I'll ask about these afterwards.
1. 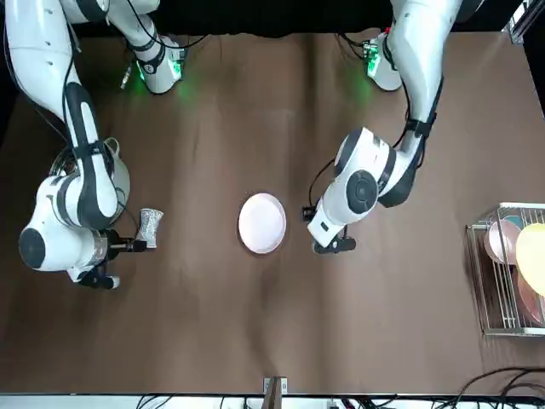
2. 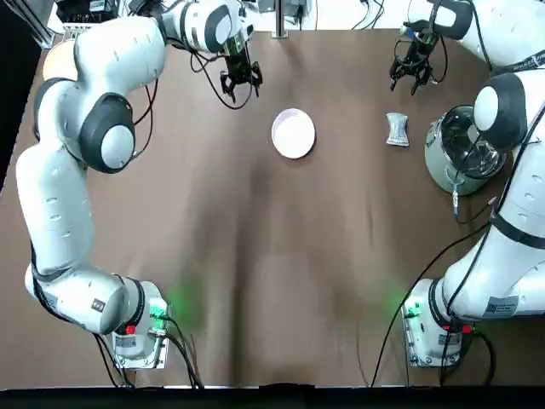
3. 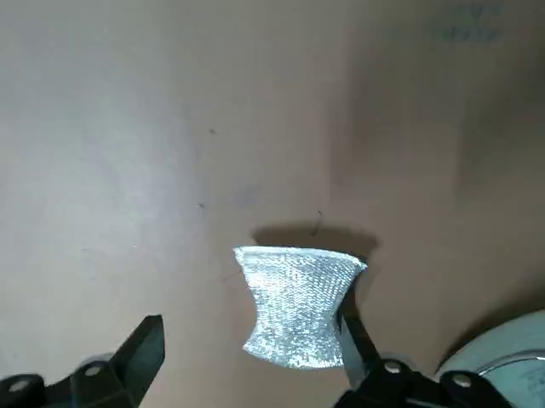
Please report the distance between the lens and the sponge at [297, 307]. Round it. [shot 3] About 27 centimeters
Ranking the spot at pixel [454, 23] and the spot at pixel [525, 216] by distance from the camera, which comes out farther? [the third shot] The spot at pixel [525, 216]
